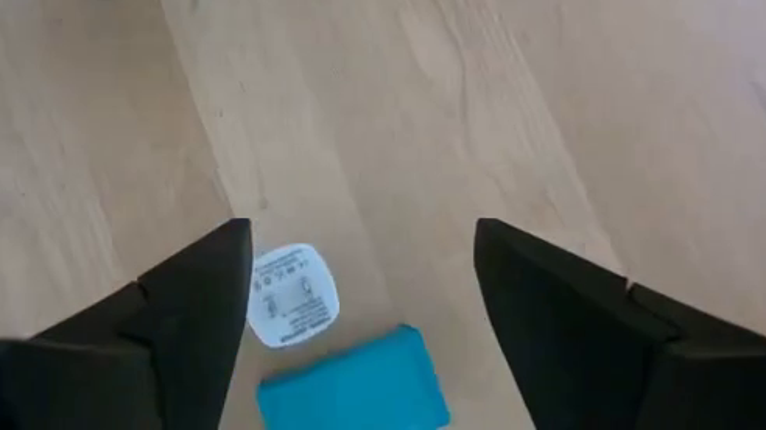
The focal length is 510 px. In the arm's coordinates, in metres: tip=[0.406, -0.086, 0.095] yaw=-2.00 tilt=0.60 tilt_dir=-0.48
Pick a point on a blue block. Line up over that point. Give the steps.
Blue block: pixel (368, 390)
Spot straight below the gripper: (332, 259)
Offset right in the image ≈ 0.010 m
Offset up in the image ≈ -0.044 m
Image right, in the arm's axes = (cos(yaw), sin(yaw)) = (cos(-2.00), sin(-2.00)) = (-0.416, -0.909)
Image up, in the arm's axes = (-sin(yaw), cos(yaw)) = (0.909, -0.416)
Move = offset right · image right + offset up · image up = 0.010 · (-0.416, -0.909) + (-0.044) · (0.909, -0.416) = (-0.044, 0.009) m
New position = tip + move = (0.406, -0.086) + (-0.044, 0.009) = (0.362, -0.077) m
Distance to move = √((-0.044)² + 0.009²) = 0.045 m
Lined up before the move (within 0.02 m)? 0.045 ≥ 0.02, so no
